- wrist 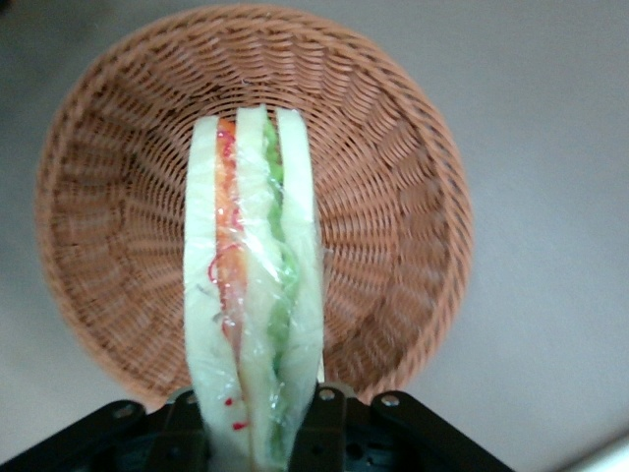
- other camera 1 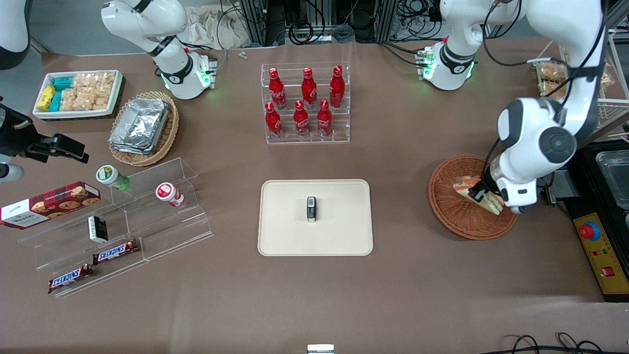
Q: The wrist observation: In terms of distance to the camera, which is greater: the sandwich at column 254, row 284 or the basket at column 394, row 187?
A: The basket
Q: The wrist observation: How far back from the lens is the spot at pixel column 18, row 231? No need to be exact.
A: 321 mm
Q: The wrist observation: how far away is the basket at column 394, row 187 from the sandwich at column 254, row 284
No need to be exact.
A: 199 mm
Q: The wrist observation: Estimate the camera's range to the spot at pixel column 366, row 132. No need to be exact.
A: 270 mm
